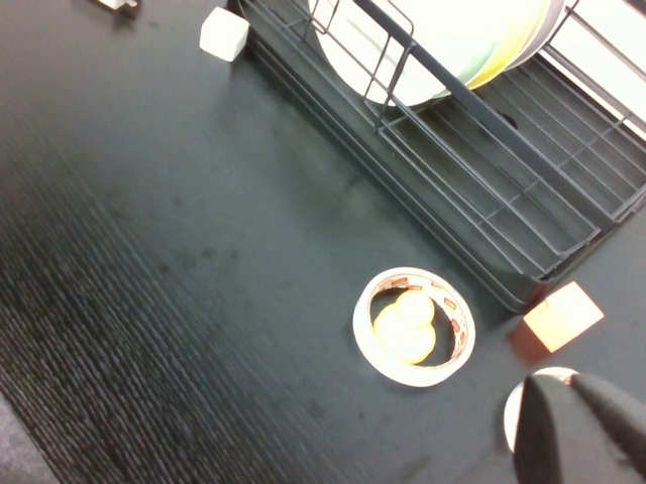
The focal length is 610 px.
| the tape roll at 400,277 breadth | 9.0 centimetres |
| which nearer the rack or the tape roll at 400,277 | The tape roll |
